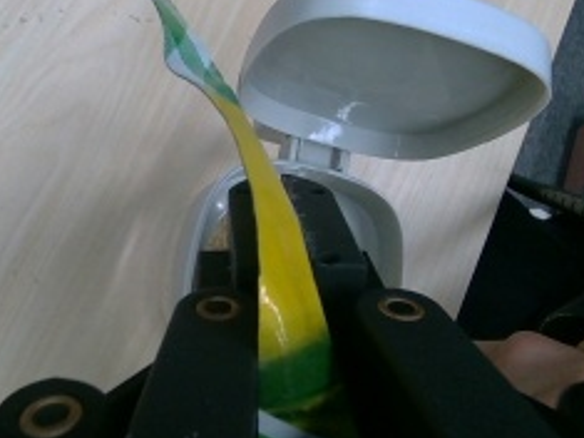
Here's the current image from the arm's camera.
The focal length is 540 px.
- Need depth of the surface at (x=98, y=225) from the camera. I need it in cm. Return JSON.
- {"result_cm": 26.0}
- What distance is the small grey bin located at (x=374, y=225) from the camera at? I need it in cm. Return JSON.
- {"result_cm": 19.8}
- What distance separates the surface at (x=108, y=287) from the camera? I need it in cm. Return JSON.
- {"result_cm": 25.8}
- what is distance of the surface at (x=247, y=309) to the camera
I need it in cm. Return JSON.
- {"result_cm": 7.5}
